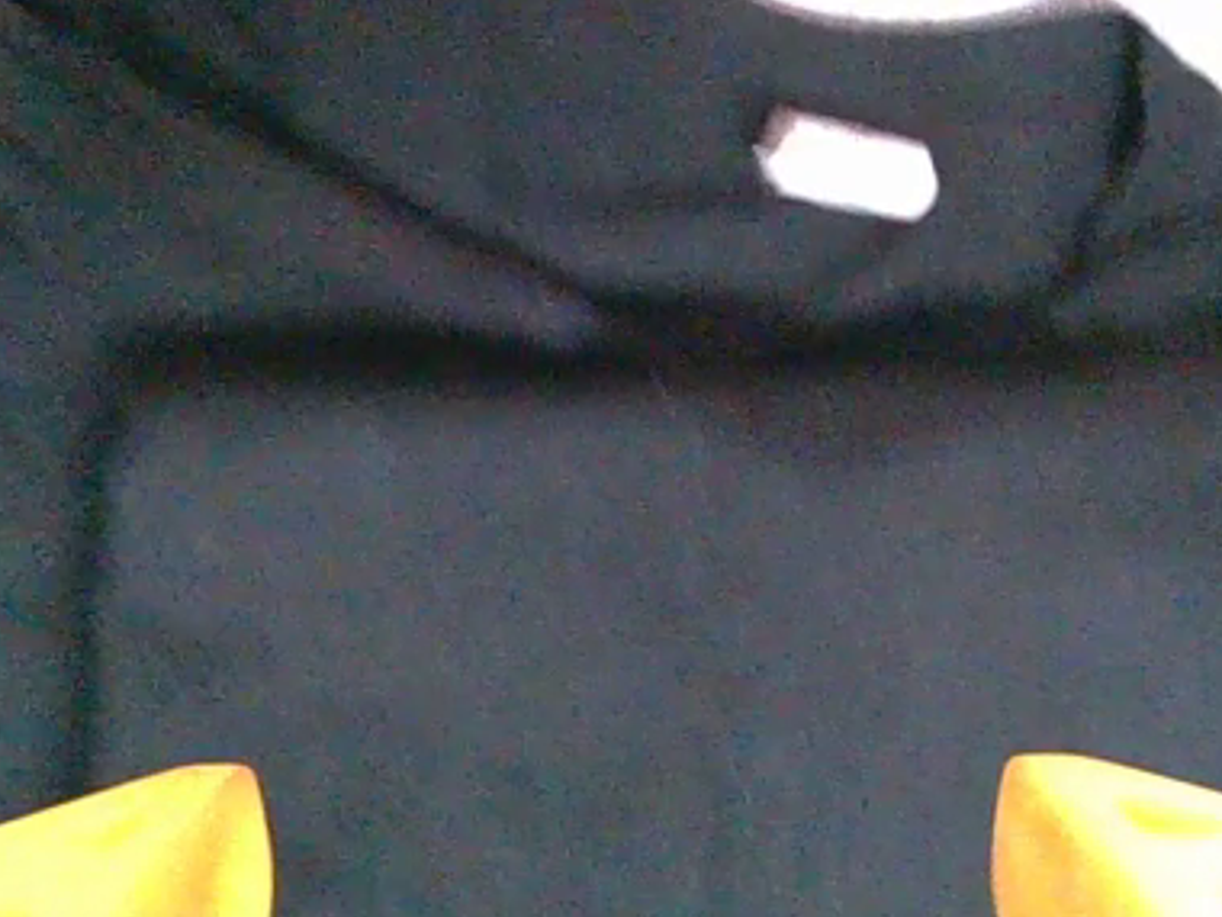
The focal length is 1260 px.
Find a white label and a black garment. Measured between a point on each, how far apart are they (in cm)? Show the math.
White label: pixel (824, 162), depth ≈ 23.0 cm
Black garment: pixel (631, 532), depth ≈ 19.4 cm
Difference across the image ≈ 7.2 cm
Depth difference = 23.0 − 19.4 = 3.6 cm
Straight-line distance = √(difference across the image² + depth difference²) = √(7.2² + 3.6²) = 8.0 cm
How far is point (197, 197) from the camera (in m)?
0.177
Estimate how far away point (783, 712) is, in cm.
20.9
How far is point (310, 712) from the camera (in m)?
0.176
